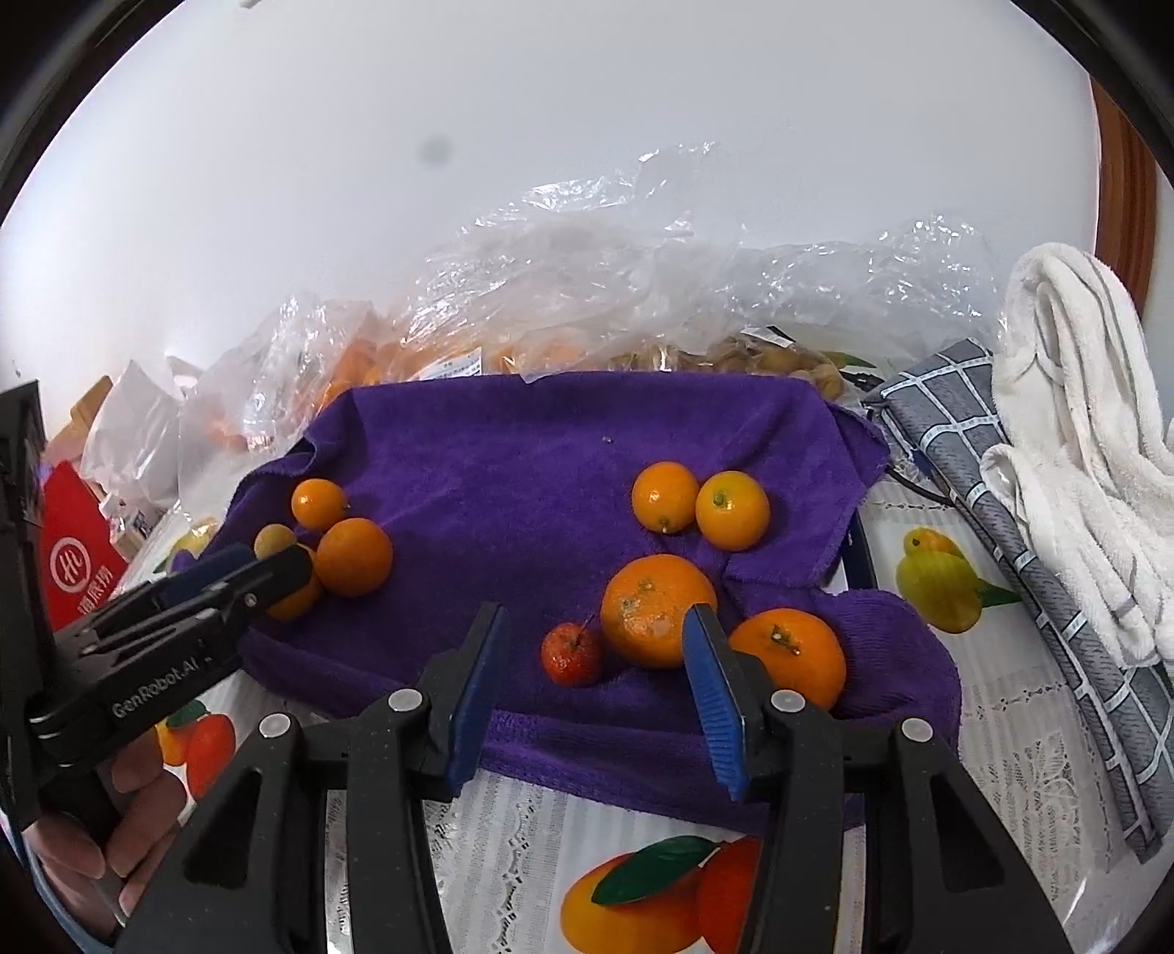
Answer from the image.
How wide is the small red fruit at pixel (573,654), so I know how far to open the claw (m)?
0.024 m
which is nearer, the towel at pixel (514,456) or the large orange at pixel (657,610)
the large orange
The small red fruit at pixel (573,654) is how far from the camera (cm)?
14.8 cm
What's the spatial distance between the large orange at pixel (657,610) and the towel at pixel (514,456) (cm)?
15.1 cm
